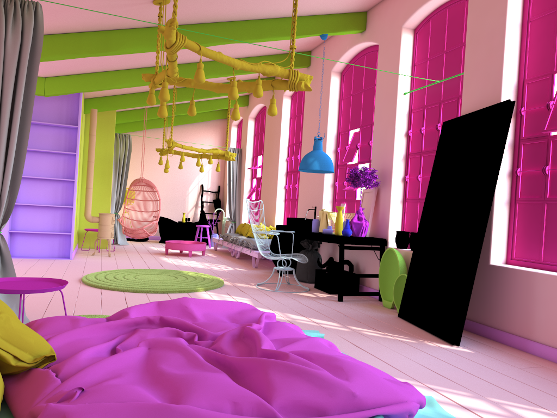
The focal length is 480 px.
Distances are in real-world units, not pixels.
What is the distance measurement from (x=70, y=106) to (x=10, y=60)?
4833mm

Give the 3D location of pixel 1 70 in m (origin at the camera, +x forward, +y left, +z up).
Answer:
(4.02, 2.31, 1.20)

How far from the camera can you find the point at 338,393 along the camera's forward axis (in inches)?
77.5

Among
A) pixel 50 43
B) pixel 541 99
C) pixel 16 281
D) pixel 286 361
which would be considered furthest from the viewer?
pixel 50 43

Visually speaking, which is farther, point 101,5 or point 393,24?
point 393,24

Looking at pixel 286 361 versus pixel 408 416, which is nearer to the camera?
pixel 286 361

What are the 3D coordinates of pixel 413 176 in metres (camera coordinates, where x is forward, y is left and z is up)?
(6.24, -1.74, 0.49)

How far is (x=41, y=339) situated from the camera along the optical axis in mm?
2147

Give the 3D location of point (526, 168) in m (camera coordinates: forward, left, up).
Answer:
(4.57, -2.35, 0.43)

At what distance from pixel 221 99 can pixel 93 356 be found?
11.1 metres

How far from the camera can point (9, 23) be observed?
4.07m

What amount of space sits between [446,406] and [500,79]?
3254 millimetres

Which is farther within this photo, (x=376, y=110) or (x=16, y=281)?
(x=376, y=110)

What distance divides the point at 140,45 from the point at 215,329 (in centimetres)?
460

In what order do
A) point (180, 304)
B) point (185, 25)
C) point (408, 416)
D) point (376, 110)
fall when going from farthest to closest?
point (376, 110), point (185, 25), point (180, 304), point (408, 416)

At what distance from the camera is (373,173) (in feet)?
20.7

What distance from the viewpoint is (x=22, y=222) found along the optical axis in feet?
27.6

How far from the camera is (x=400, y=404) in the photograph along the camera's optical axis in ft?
6.93

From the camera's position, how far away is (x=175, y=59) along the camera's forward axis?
14.1 ft

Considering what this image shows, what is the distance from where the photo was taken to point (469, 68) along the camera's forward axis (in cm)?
507

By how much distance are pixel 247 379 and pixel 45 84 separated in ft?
23.2

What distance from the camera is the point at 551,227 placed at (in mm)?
4294

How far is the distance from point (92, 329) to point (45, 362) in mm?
364
